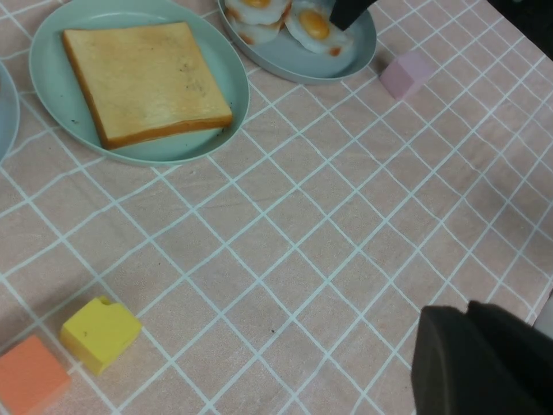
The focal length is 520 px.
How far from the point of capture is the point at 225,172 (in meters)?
0.450

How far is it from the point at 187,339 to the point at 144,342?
1.18 inches

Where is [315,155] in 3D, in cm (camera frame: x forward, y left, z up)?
(50.1, -3.8, 5.0)

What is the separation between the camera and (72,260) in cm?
36.2

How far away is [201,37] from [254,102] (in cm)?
8.3

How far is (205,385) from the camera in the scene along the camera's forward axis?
35.4cm

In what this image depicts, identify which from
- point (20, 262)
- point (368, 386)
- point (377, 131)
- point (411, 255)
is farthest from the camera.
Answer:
point (377, 131)

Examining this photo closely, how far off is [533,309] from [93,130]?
0.435 meters

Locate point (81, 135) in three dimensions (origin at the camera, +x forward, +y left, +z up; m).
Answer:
(0.413, 0.156, 0.058)

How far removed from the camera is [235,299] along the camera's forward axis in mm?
394

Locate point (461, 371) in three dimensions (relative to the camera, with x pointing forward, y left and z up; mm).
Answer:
(92, -32, -29)

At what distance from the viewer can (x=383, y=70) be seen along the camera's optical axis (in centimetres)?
60.8

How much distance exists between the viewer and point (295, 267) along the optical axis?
1.409 ft

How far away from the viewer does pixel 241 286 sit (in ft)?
1.319

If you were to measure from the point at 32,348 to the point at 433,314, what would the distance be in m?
0.261

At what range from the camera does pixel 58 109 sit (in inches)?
16.39

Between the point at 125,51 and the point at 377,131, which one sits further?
the point at 377,131

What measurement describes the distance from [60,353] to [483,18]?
705 mm

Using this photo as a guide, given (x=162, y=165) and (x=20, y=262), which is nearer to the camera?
(x=20, y=262)

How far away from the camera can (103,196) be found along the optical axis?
1.296 feet

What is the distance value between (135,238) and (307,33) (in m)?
0.308

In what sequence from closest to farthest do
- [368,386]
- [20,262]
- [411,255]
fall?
1. [20,262]
2. [368,386]
3. [411,255]
